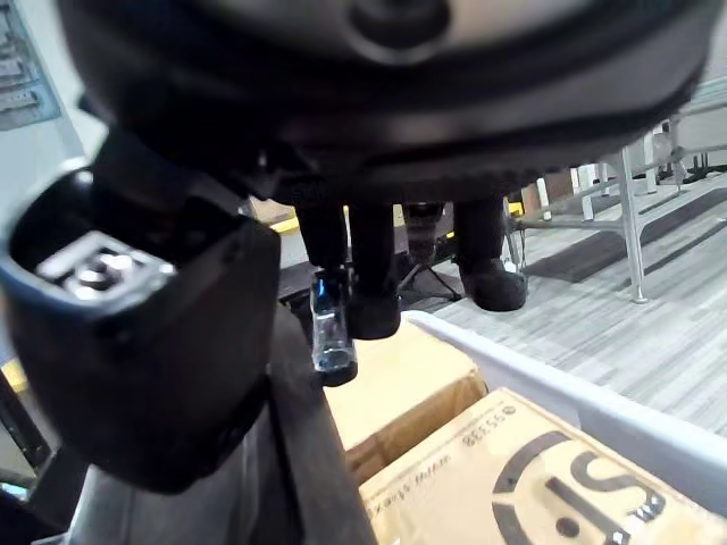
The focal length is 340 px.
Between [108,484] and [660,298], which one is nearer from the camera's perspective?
[108,484]

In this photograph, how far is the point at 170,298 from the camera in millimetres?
46

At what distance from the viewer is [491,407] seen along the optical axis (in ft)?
0.762

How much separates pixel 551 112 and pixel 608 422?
0.231 metres

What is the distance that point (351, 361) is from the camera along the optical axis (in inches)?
3.71

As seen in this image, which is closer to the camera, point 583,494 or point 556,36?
point 556,36

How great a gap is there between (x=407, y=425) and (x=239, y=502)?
0.651 feet

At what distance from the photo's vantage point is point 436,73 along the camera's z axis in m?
0.043

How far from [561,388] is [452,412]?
0.251ft

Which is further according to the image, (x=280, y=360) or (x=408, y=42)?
(x=280, y=360)

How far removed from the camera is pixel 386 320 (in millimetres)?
116

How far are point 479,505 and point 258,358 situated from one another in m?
0.171

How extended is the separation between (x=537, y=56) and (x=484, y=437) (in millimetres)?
220

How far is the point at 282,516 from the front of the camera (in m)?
0.062

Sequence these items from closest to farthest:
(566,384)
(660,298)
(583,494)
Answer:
(583,494)
(566,384)
(660,298)

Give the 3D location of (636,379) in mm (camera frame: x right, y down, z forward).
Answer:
(752, 271, 972)

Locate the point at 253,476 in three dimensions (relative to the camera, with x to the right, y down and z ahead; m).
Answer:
(-0.022, 0.035, 0.063)

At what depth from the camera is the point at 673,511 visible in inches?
5.76

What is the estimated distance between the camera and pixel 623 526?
147 millimetres

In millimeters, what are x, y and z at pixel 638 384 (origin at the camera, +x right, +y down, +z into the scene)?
(744, 279, 953)

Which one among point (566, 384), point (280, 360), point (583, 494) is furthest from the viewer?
point (566, 384)

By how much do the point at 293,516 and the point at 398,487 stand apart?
163 mm

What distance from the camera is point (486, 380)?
0.966 ft
